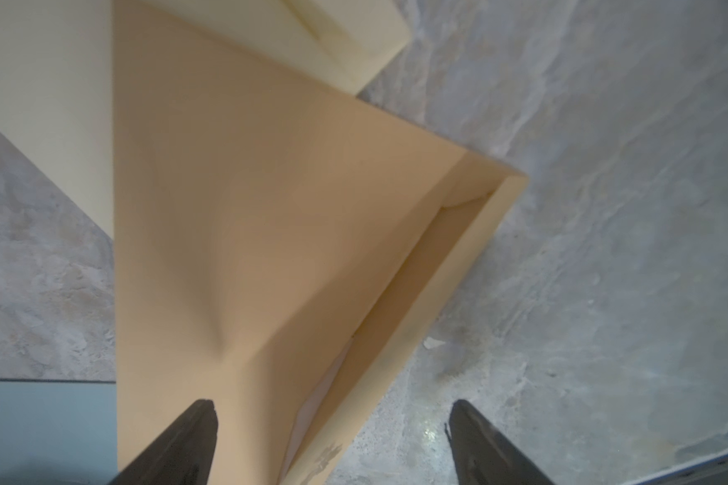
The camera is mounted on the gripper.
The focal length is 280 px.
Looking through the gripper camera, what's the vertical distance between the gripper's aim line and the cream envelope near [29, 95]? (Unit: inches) I'd say 3.5 inches up.
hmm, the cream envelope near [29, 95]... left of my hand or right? Left for the cream envelope near [29, 95].
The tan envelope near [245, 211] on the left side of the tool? Yes
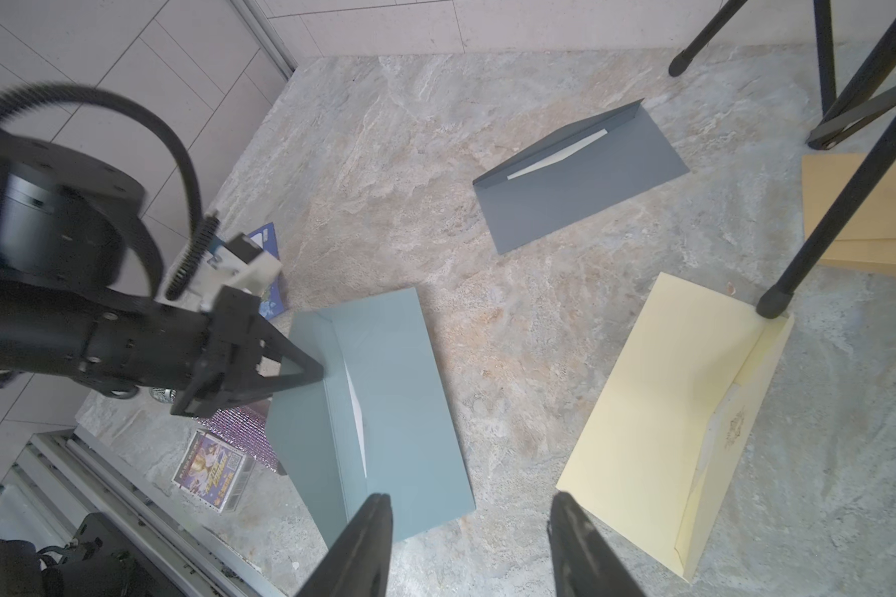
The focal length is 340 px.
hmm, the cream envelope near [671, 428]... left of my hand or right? Right for the cream envelope near [671, 428].
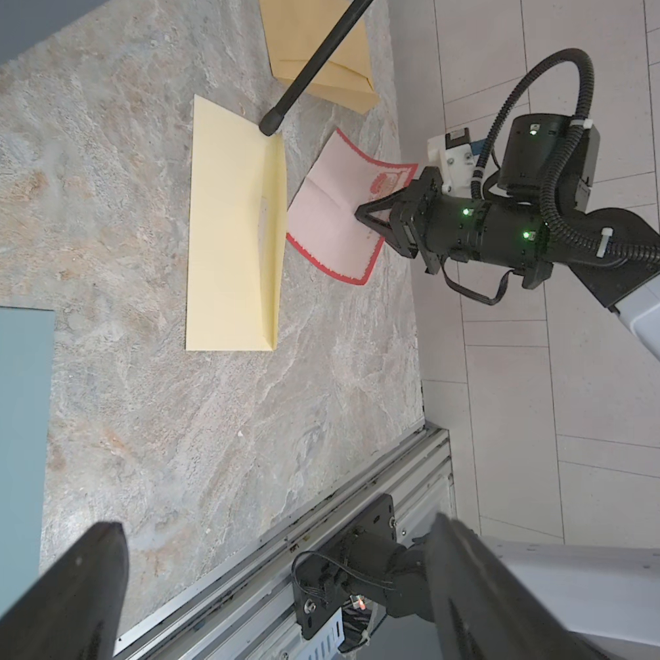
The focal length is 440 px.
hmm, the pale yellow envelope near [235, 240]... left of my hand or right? Left for the pale yellow envelope near [235, 240].
